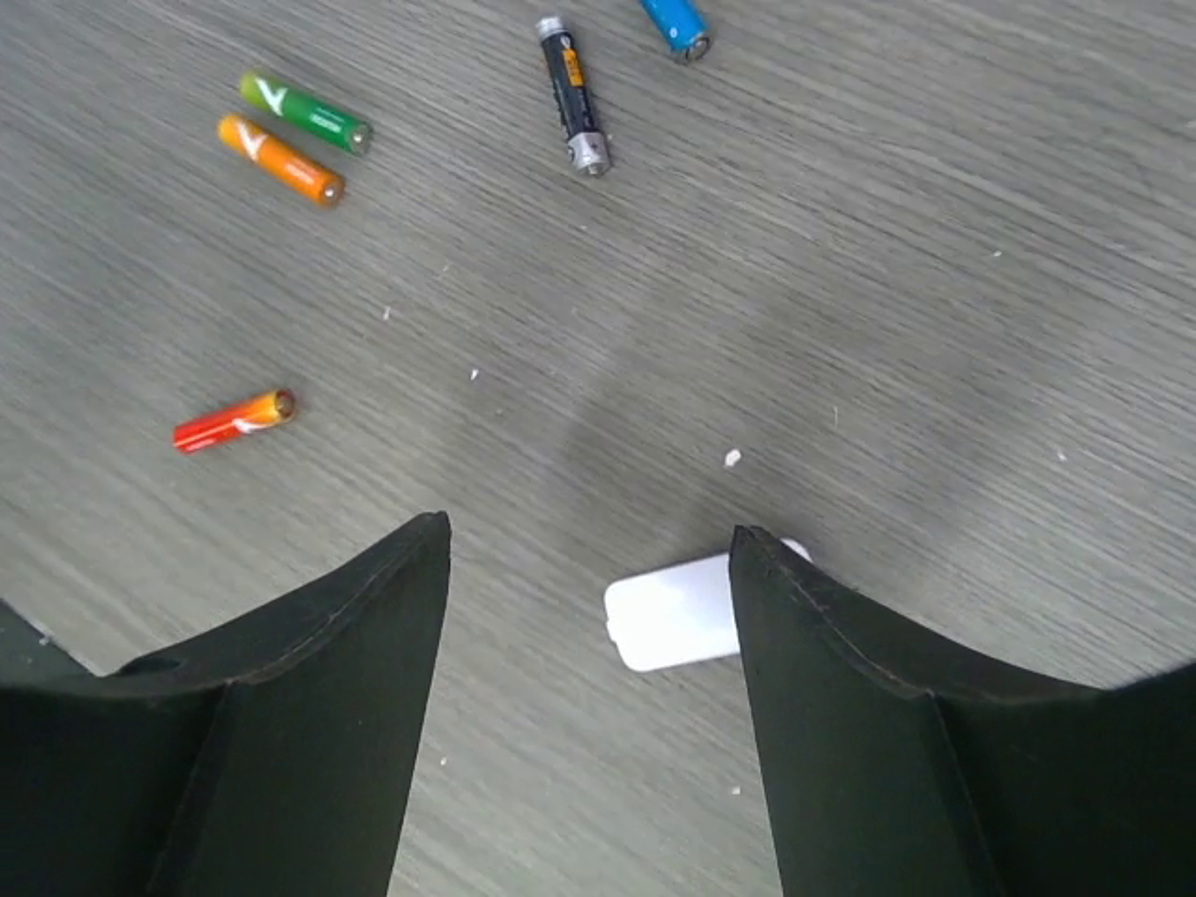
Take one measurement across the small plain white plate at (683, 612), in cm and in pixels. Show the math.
Physical size ≈ 2.8 cm
Edge pixels: (663, 568), (681, 664)
Size in the image = √((681 - 663)² + (664 - 568)²) = 98 px
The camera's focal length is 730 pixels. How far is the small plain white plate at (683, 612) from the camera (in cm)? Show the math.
Depth = focal length × physical size / size in the image = 730 × 2.8 / 98 = 20.9 cm
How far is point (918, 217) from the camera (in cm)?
18.5
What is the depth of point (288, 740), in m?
0.07
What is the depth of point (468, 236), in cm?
21.7
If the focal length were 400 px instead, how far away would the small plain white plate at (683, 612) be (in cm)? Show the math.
Depth = focal length × physical size / size in the image = 400 × 2.8 / 98 = 11.4 cm
